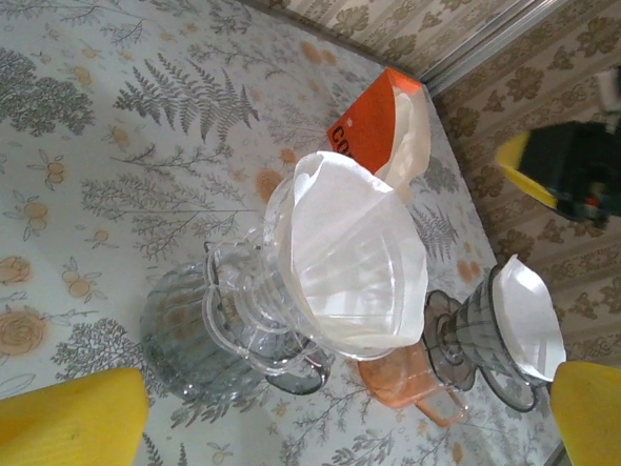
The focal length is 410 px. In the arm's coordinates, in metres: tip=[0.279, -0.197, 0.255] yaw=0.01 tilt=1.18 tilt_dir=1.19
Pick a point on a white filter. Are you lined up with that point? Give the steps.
White filter: pixel (353, 249)
Going straight down, the gripper lands at: (76, 455)
Error right in the picture ≈ 0.088 m
Error up in the picture ≈ 0.110 m
Picture right, in the arm's axes = (cos(yaw), sin(yaw)) = (cos(0.01), sin(0.01)) = (1.000, 0.010)
Picture up, in the arm's axes = (-sin(yaw), cos(yaw)) = (-0.010, 1.000)
Move = error right * picture right + error up * picture up = 0.088 * (1.000, 0.010) + 0.110 * (-0.010, 1.000) = (0.087, 0.111) m
Target = tip + move = (0.279, -0.197) + (0.087, 0.111) = (0.366, -0.086) m
Length of the move = sqrt(0.087^2 + 0.111^2) = 0.141 m
Lined up (within 0.02 m)? 0.141 >= 0.02, so no
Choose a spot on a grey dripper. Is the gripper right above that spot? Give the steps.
Grey dripper: pixel (475, 344)
Going straight down, the gripper lands at: (76, 455)
Error right in the picture ≈ 0.243 m
Error up in the picture ≈ 0.086 m
Picture right, in the arm's axes = (cos(yaw), sin(yaw)) = (cos(0.01), sin(0.01)) = (1.000, 0.010)
Picture up, in the arm's axes = (-sin(yaw), cos(yaw)) = (-0.010, 1.000)
Move = error right * picture right + error up * picture up = 0.243 * (1.000, 0.010) + 0.086 * (-0.010, 1.000) = (0.242, 0.088) m
Target = tip + move = (0.279, -0.197) + (0.242, 0.088) = (0.521, -0.109) m
Length of the move = sqrt(0.242^2 + 0.088^2) = 0.258 m
Lined up (within 0.02 m)? 0.258 >= 0.02, so no
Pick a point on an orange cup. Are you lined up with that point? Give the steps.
Orange cup: pixel (405, 386)
Going straight down, the gripper lands at: (76, 455)
Error right in the picture ≈ 0.257 m
Error up in the picture ≈ 0.069 m
Picture right, in the arm's axes = (cos(yaw), sin(yaw)) = (cos(0.01), sin(0.01)) = (1.000, 0.010)
Picture up, in the arm's axes = (-sin(yaw), cos(yaw)) = (-0.010, 1.000)
Move = error right * picture right + error up * picture up = 0.257 * (1.000, 0.010) + 0.069 * (-0.010, 1.000) = (0.256, 0.072) m
Target = tip + move = (0.279, -0.197) + (0.256, 0.072) = (0.535, -0.125) m
Length of the move = sqrt(0.256^2 + 0.072^2) = 0.266 m
Lined up (within 0.02 m)? 0.266 >= 0.02, so no
